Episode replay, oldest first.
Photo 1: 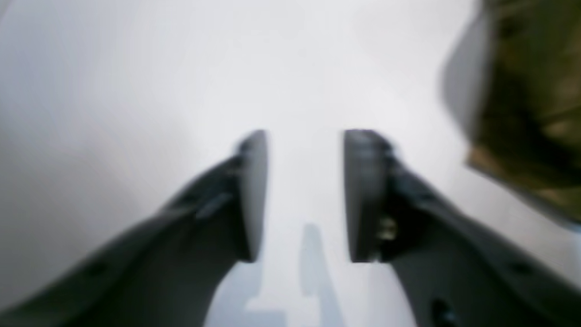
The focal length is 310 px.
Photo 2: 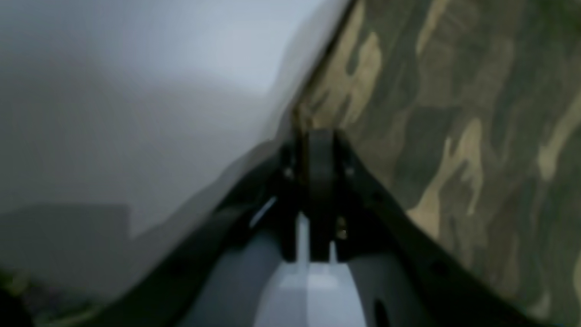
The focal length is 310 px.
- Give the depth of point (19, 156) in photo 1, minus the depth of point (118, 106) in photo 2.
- 6.6 inches
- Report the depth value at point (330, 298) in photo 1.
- Roughly 8.2 inches
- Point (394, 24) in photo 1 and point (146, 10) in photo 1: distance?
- Roughly 8.2 inches
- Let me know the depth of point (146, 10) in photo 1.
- Roughly 10.9 inches
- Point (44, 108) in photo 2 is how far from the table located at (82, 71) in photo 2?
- Roughly 0.8 inches
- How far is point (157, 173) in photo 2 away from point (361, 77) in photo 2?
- Roughly 3.5 inches
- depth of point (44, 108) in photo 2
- Roughly 4.8 inches
